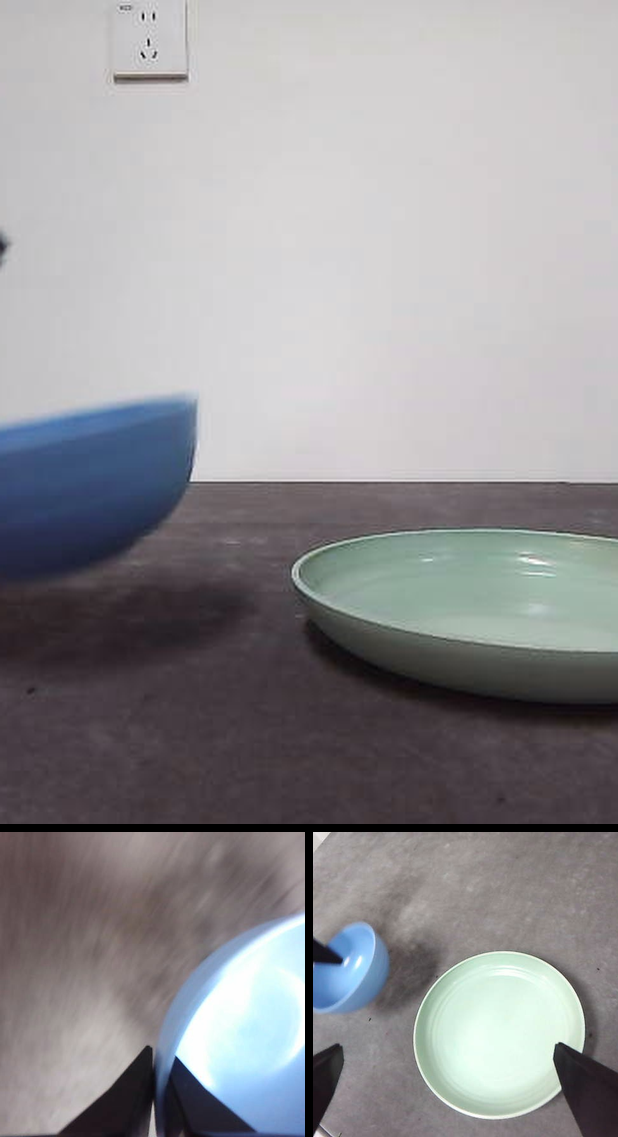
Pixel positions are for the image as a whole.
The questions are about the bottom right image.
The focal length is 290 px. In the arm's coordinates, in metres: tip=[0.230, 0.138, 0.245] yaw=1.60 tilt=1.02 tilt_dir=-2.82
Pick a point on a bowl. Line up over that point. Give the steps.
Bowl: pixel (348, 968)
Where the gripper would land: (538, 1122)
Error right in the image ≈ -0.243 m
Error up in the image ≈ 0.222 m
Image right, in the arm's axes = (cos(yaw), sin(yaw)) = (cos(1.60), sin(1.60)) = (-0.029, 1.000)
Image up, in the arm's axes = (-sin(yaw), cos(yaw)) = (-1.000, -0.029)
Move = error right × image right + error up × image up = -0.243 × (-0.029, 1.000) + 0.222 × (-1.000, -0.029) = (-0.215, -0.249) m
Target = tip + move = (0.230, 0.138) + (-0.215, -0.249) = (0.015, -0.111) m
Distance to move = √((-0.215)² + (-0.249)²) = 0.329 m
Lined up to begin with (within 0.02 m)? 0.329 ≥ 0.02, so no
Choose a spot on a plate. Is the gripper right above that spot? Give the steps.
Plate: pixel (499, 1032)
Where the gripper would land: (538, 1122)
Error right in the image ≈ -0.028 m
Error up in the image ≈ 0.099 m
Image right, in the arm's axes = (cos(yaw), sin(yaw)) = (cos(1.60), sin(1.60)) = (-0.029, 1.000)
Image up, in the arm's axes = (-sin(yaw), cos(yaw)) = (-1.000, -0.029)
Move = error right × image right + error up × image up = -0.028 × (-0.029, 1.000) + 0.099 × (-1.000, -0.029) = (-0.098, -0.031) m
Target = tip + move = (0.230, 0.138) + (-0.098, -0.031) = (0.132, 0.107) m
Distance to move = √((-0.098)² + (-0.031)²) = 0.103 m
Lined up (within 0.02 m)? 0.103 ≥ 0.02, so no
